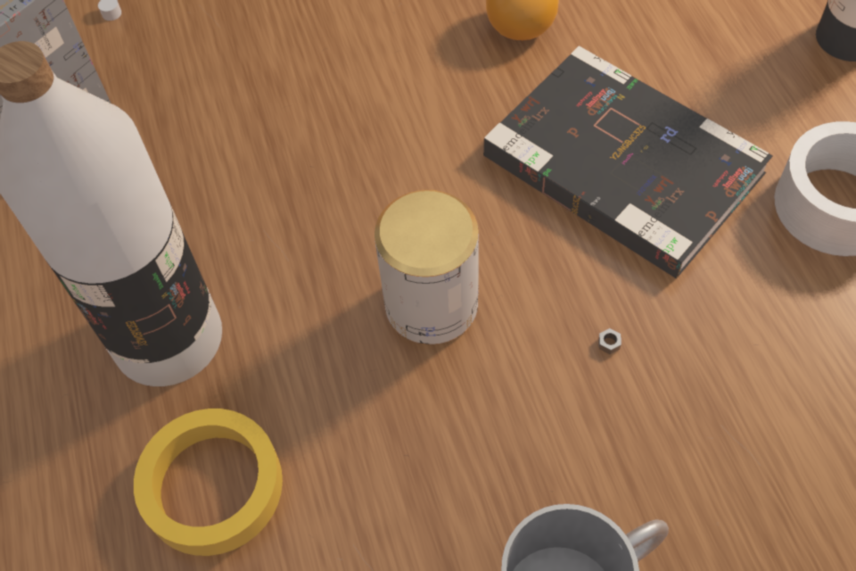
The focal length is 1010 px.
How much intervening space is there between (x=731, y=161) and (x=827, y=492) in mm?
281

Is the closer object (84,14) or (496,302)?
(496,302)

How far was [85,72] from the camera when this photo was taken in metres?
0.864

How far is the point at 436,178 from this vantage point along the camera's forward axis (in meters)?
0.876

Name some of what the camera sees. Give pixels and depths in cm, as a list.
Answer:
- mug [578,542]: 68.5 cm

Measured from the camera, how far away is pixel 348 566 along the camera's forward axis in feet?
2.318

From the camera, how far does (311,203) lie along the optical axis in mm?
868

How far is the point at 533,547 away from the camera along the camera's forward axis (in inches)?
27.16

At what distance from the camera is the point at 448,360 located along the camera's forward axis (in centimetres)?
78.5

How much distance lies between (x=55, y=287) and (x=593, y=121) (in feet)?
1.551

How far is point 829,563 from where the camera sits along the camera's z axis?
69.4 cm

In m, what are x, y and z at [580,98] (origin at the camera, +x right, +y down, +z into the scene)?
(0.133, -0.163, 0.885)

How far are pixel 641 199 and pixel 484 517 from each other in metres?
0.291

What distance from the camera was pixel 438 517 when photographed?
0.722 meters

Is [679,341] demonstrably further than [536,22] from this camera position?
No

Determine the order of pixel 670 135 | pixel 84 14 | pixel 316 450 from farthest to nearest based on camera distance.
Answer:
pixel 84 14, pixel 670 135, pixel 316 450

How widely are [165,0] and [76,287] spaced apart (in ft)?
1.455

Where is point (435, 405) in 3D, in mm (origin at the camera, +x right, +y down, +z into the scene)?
(6, 91, 766)
